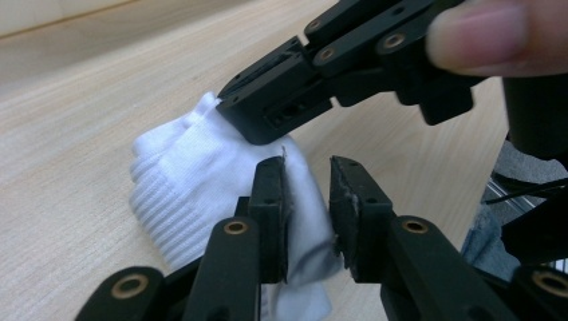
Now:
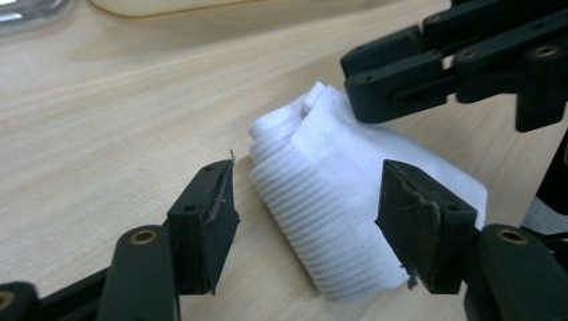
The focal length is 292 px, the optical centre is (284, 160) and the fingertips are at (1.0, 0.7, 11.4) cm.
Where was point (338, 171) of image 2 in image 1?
[216, 198]
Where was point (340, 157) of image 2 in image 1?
[221, 181]
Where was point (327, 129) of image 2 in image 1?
[207, 148]
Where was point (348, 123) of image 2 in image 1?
[238, 142]
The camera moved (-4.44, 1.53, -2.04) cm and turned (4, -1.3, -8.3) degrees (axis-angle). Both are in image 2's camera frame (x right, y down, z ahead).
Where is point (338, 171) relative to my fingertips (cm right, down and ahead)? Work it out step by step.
Same point in image 1: (216, 198)
Lens distortion: small
Without the rotation = (216, 198) rotated by (-4, 1.3, 8.3) degrees = (216, 209)
Shift in x = 216 - 338 = -122 px
Pixels from centre = 216 - 284 = -68 px
Depth = (focal length × move right - pixels from centre × move ahead) / shift = (292 × (-4.44) - (-68) × (-2.04)) / (-122) = (-1296.48 - 138.72) / (-122) = -1435.2 / (-122) = 11.8 cm
Right of the camera = (x - centre x) × depth / focal length = (338 - 284) × 11.8 / 292 = 2.2 cm
Down from the camera = (y - centre y) × depth / focal length = (171 - 160) × 11.8 / 292 = 0.4 cm
From the fingertips = (right, down, depth) - fingertips = (2.2, 0.4, 11.8) - (1.0, 0.7, 11.4) = (1.2, -0.3, 0.4) cm
Between the fingers? maybe
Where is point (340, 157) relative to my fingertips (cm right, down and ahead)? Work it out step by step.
Same point in image 1: (221, 181)
Lens distortion: small
Without the rotation = (221, 181) rotated by (-4, 1.3, 8.3) degrees = (224, 193)
Shift in x = 224 - 340 = -116 px
Pixels from centre = 224 - 284 = -60 px
Depth = (focal length × move right - pixels from centre × move ahead) / shift = (292 × (-4.44) - (-60) × (-2.04)) / (-116) = (-1296.48 - 122.4) / (-116) = -1418.88 / (-116) = 12.2 cm
Right of the camera = (x - centre x) × depth / focal length = (340 - 284) × 12.2 / 292 = 2.3 cm
Down from the camera = (y - centre y) × depth / focal length = (157 - 160) × 12.2 / 292 = -0.1 cm
From the fingertips = (right, down, depth) - fingertips = (2.3, -0.1, 12.2) - (1.0, 0.7, 11.4) = (1.3, -0.8, 0.8) cm
Between the fingers? maybe
